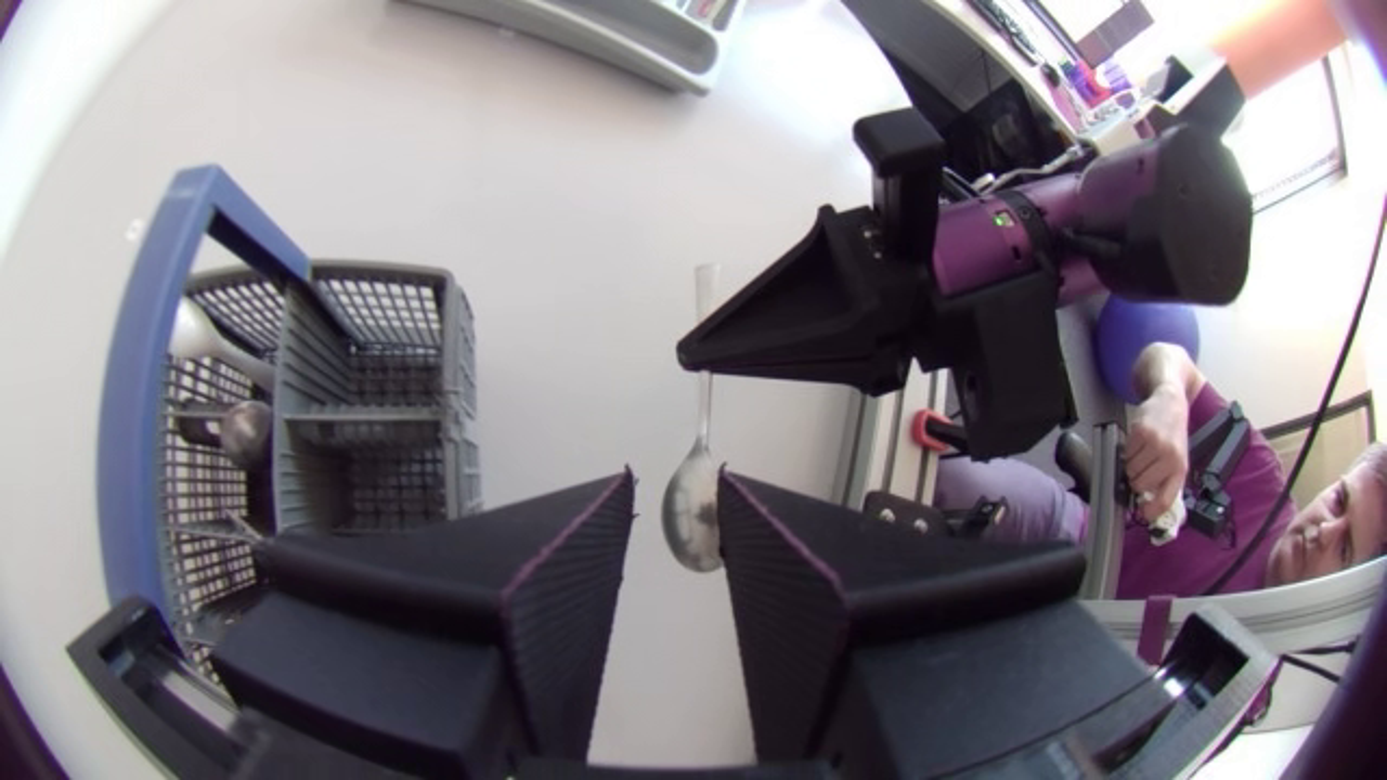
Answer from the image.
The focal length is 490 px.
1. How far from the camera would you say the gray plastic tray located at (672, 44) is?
about 0.409 metres
